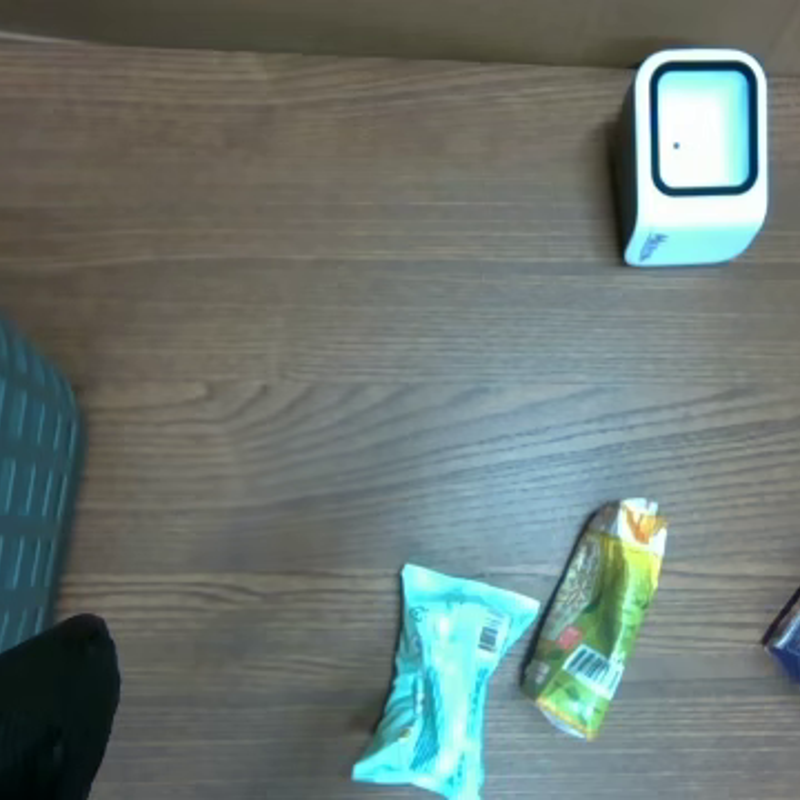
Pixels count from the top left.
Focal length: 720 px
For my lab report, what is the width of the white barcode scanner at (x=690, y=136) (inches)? It measures about 3.9 inches.
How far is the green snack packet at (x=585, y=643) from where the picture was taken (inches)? 16.3 inches, roughly.
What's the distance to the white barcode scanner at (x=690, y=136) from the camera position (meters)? 0.466 meters from the camera.
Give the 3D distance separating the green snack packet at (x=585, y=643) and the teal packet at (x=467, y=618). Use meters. roughly 0.071 meters
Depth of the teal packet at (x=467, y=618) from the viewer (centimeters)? I'd say 43.1 centimeters.
